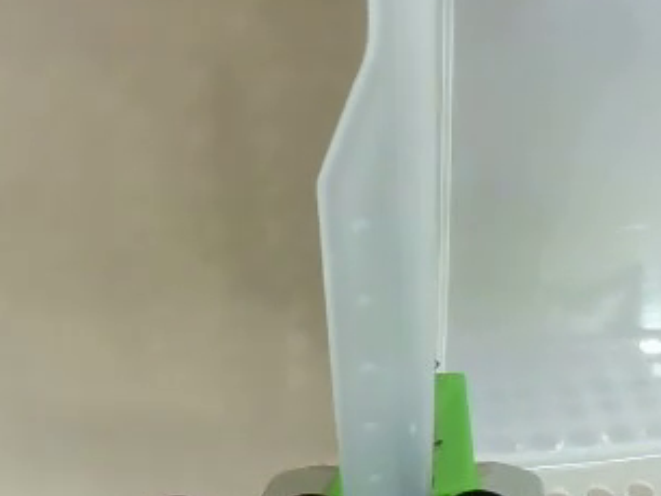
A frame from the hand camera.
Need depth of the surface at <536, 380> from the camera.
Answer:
20 centimetres.
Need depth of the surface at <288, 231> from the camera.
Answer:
18 centimetres.
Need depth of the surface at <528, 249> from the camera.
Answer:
18 centimetres.
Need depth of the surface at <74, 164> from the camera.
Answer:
17 centimetres.
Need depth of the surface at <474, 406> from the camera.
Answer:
20 centimetres.
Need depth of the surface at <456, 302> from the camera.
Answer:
18 centimetres.
